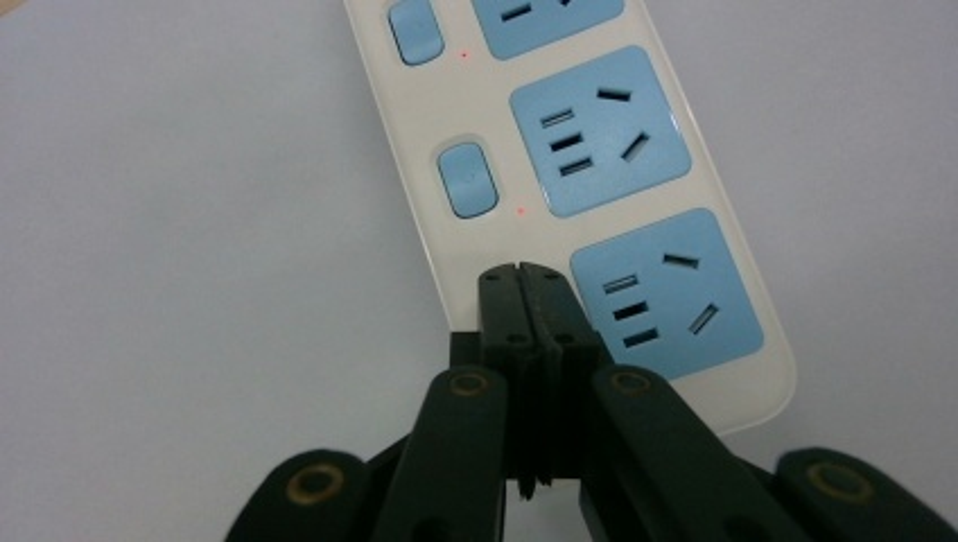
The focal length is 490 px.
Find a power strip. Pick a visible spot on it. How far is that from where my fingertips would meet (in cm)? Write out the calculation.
Where the fingertips would meet: pixel (520, 303), depth: about 11.4 cm
Power strip: pixel (556, 170), depth: about 11.6 cm
Forward = object depth - fingertip depth = 11.6 - 11.4 = 0.2 cm
Right of the fingertips: about 0.9 cm
Down from the fingertips: about -3.1 cm
Total distance = sqrt(forward^2 + right^2 + down^2) = sqrt(0.2^2 + 0.9^2 + (-3.1)^2) = 3.2 cm
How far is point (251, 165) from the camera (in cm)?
16.0
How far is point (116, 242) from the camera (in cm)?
16.3
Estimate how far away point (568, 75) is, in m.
0.118
